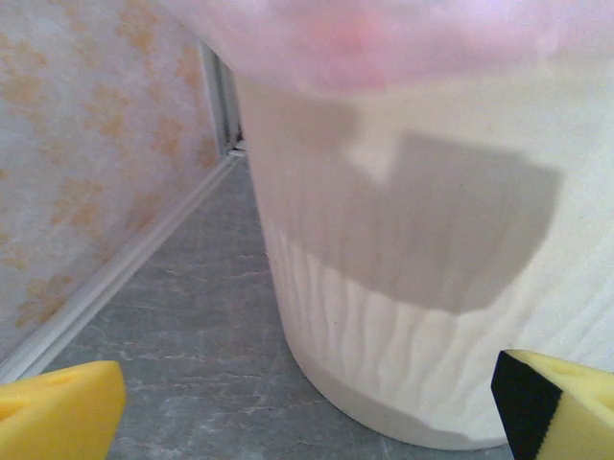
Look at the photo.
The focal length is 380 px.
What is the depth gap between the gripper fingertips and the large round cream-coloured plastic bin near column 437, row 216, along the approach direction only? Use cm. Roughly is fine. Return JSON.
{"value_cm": 4}
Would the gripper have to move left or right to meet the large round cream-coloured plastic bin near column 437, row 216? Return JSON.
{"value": "right"}
